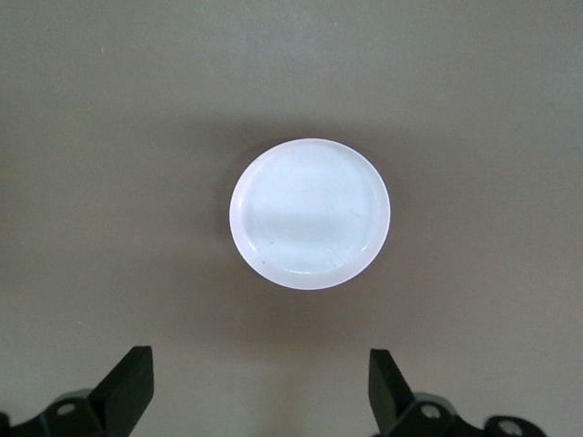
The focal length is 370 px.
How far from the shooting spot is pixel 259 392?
1.758 ft

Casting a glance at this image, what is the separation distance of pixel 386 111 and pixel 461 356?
35.6cm

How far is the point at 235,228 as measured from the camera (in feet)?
1.412

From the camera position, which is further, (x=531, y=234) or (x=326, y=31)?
(x=531, y=234)

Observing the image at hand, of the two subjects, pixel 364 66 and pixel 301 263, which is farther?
pixel 301 263

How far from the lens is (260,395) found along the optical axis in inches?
21.18

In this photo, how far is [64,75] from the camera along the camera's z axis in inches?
15.24

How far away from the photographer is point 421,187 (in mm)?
430

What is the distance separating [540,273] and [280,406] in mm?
404

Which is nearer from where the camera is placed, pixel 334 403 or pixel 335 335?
pixel 335 335

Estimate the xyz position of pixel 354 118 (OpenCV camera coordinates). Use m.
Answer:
(0.068, -0.108, 0.403)

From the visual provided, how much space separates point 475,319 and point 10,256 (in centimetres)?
61.1

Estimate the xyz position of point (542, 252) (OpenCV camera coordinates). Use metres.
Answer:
(0.313, 0.042, 0.459)

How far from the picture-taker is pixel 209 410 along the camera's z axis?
21.59 inches

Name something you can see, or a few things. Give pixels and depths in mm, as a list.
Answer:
- pink plate (310, 215): 433 mm

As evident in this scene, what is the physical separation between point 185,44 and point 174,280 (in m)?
0.279

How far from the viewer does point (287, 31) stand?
374mm

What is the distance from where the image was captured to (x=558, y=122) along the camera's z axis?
0.405 m
